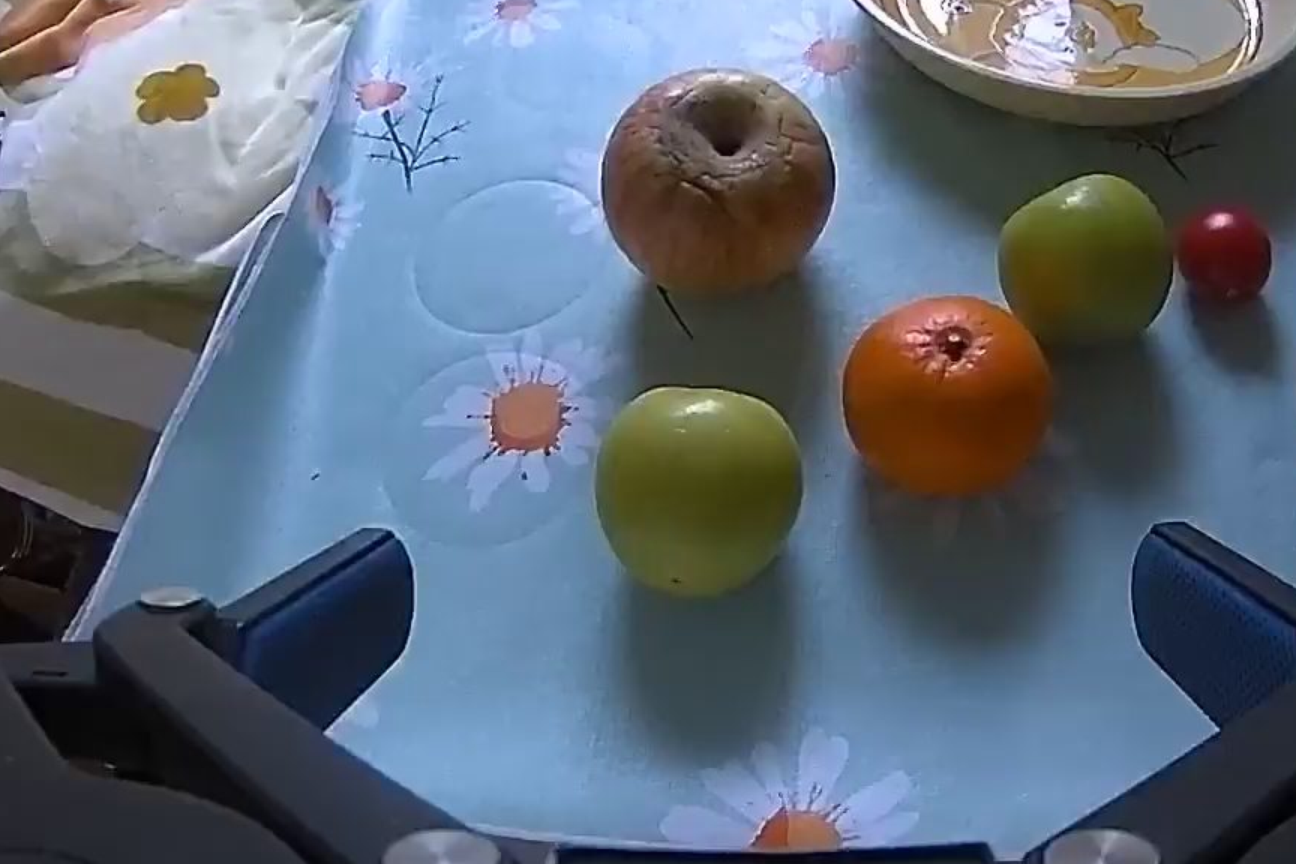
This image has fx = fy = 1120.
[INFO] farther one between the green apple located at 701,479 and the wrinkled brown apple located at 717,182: The wrinkled brown apple
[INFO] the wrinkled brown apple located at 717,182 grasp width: 7 cm
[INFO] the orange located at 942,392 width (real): 6 cm
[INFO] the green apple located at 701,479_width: 5 cm
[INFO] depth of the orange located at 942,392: 29 cm
